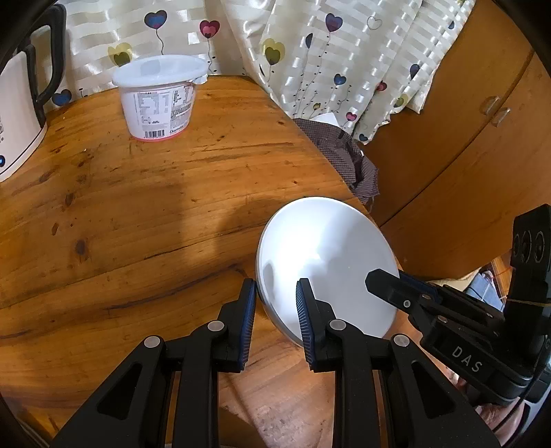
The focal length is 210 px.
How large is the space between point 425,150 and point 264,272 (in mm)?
830

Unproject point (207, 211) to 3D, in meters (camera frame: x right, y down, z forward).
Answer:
(-0.062, -0.019, 0.192)

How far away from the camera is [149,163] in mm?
198

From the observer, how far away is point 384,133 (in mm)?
726

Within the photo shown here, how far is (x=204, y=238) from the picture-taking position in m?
0.177

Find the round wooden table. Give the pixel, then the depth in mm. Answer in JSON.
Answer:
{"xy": [137, 214], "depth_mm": 166}

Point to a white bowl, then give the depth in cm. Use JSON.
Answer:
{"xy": [327, 258], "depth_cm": 17.0}

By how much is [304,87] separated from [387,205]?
0.609 metres

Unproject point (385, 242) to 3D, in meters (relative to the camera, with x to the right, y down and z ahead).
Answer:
(0.091, 0.009, 0.156)

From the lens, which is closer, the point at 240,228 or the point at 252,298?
the point at 252,298

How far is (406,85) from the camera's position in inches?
19.16

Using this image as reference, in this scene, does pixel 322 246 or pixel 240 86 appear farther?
pixel 240 86

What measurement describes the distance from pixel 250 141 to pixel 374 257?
20.8 cm

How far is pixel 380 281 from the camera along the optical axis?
135mm

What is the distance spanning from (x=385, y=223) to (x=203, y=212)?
0.907 metres

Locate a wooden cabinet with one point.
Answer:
(464,155)

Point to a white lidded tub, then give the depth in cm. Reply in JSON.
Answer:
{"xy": [159, 96], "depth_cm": 16.2}

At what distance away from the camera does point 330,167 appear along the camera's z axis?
28.9 cm

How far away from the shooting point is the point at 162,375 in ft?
0.175

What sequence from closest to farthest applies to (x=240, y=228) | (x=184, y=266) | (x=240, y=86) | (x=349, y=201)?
(x=184, y=266) < (x=240, y=228) < (x=349, y=201) < (x=240, y=86)

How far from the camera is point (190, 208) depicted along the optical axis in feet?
0.616
